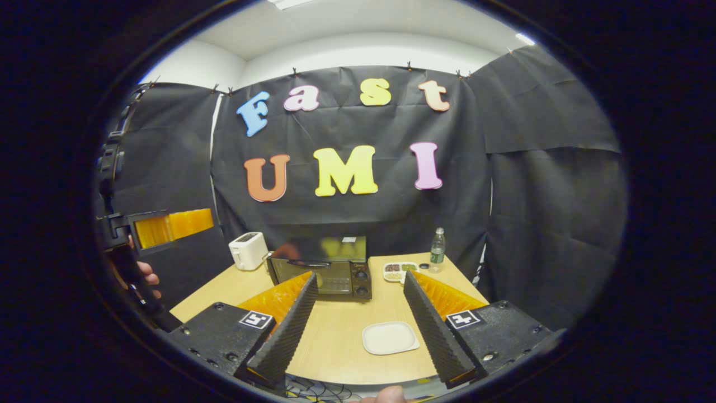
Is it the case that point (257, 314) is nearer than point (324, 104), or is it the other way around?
point (257, 314)

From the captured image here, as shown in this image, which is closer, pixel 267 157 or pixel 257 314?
pixel 257 314

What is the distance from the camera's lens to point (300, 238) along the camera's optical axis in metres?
0.73

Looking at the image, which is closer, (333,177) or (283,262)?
(283,262)

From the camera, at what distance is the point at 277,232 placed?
3.308 ft

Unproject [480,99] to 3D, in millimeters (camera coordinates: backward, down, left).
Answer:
(-801, -834, -837)

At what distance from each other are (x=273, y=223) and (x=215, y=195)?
48.3cm

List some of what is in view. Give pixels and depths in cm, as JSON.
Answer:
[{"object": "empty white plate", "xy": [390, 337], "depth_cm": 35.8}, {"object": "bottle", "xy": [437, 251], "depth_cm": 65.8}, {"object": "divided snack tray", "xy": [400, 271], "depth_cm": 68.1}, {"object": "oven", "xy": [324, 271], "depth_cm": 53.3}]

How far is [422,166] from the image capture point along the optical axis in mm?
961

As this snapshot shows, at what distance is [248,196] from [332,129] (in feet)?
2.30

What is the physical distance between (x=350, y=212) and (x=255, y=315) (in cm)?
94.6

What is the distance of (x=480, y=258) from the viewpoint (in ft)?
3.20

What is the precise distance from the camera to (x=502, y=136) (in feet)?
2.36

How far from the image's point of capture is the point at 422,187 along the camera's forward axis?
968 millimetres

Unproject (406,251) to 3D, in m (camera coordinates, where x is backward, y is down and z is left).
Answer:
(-1.006, 0.303, -0.282)

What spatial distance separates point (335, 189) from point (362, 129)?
17.36 inches

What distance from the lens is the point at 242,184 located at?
0.95 meters

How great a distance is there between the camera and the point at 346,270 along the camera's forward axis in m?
0.53
